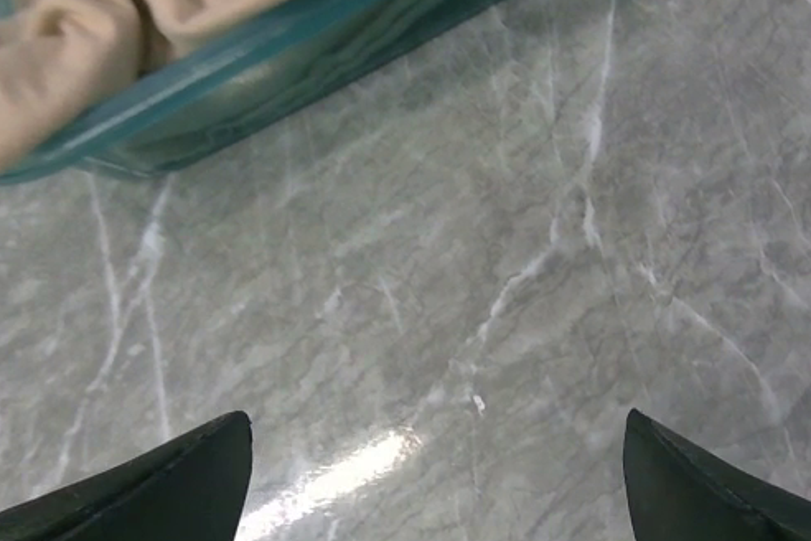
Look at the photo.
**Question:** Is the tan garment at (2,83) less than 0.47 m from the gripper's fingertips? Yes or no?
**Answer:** yes

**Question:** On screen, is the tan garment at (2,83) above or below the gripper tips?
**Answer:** above

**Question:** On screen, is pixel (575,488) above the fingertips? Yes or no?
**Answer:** no

